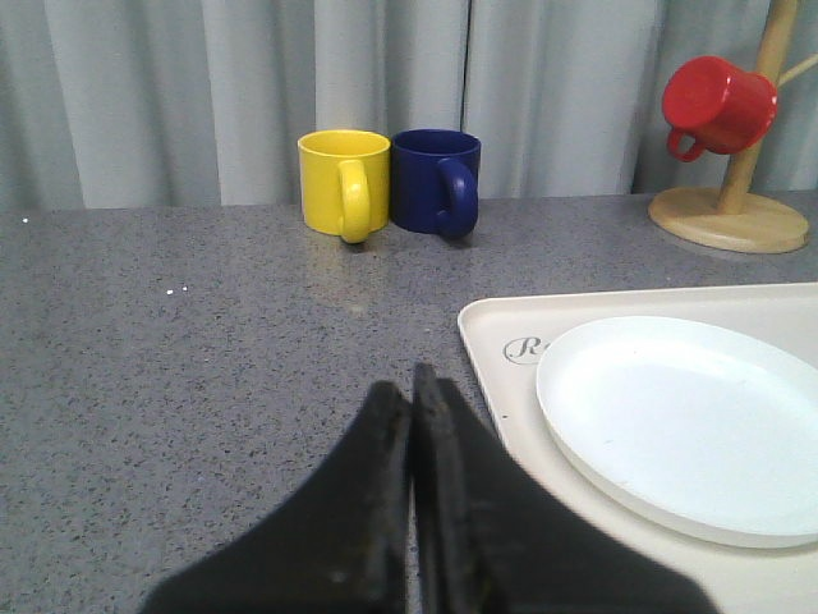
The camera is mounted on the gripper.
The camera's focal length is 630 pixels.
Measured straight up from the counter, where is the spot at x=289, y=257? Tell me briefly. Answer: The spot at x=289, y=257 is 0.000 m above the counter.
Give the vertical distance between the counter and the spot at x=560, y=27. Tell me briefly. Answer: Relative to the counter, the height of the spot at x=560, y=27 is 0.178 m.
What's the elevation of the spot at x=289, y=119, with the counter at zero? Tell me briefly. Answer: Relative to the counter, the height of the spot at x=289, y=119 is 0.085 m.
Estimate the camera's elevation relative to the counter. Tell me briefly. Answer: The lens's height over the counter is 0.253 m.
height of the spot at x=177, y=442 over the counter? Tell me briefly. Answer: Measured up from the counter, the spot at x=177, y=442 is at 0.000 m.
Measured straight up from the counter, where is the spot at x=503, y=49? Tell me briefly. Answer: Relative to the counter, the height of the spot at x=503, y=49 is 0.159 m.
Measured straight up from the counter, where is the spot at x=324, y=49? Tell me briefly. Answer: The spot at x=324, y=49 is 0.158 m above the counter.
